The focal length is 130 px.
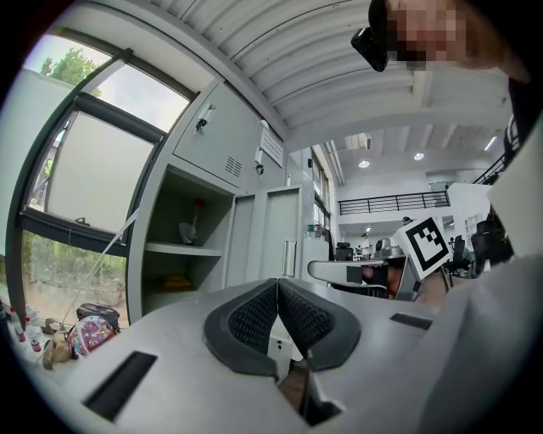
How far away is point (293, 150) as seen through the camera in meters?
1.839

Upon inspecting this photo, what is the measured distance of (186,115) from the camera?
0.293 metres

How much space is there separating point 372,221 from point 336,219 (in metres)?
1.758

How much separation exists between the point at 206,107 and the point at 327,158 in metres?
5.625

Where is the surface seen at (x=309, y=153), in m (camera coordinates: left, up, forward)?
(-0.856, 1.503, 2.834)

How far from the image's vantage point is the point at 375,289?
0.127 metres

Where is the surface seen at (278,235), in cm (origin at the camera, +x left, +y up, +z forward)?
(-1.4, -5.1, 34.5)

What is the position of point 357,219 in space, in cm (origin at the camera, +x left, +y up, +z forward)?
(-407.8, -12.9, 558.0)

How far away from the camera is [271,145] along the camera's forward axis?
2.224 ft

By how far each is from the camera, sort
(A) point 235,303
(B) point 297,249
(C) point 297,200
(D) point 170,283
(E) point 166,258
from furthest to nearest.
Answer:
(E) point 166,258, (D) point 170,283, (C) point 297,200, (B) point 297,249, (A) point 235,303

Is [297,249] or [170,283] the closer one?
[297,249]

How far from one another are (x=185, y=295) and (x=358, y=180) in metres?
7.511

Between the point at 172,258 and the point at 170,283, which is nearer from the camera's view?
the point at 170,283

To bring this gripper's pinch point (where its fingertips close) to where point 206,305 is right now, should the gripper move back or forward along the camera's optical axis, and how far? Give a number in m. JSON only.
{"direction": "back", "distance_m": 0.049}

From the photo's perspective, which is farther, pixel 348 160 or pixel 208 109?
pixel 348 160

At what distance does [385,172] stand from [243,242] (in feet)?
24.268

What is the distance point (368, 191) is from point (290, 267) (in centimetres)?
706.9

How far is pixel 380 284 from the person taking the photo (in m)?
0.121

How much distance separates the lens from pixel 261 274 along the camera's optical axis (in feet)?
1.094

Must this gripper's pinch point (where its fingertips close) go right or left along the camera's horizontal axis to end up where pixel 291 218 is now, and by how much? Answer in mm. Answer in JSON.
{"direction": "right", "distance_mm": 40}

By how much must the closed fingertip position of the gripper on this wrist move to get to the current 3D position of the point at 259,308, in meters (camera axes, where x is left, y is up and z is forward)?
(0.018, -0.010, -0.033)

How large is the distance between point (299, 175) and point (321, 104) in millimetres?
1212

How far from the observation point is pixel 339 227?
19.857 ft

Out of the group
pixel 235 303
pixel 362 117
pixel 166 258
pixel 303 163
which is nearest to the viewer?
pixel 235 303

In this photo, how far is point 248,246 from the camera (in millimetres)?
380

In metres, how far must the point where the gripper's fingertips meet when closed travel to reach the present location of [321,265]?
0.084

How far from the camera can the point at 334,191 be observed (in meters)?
6.031
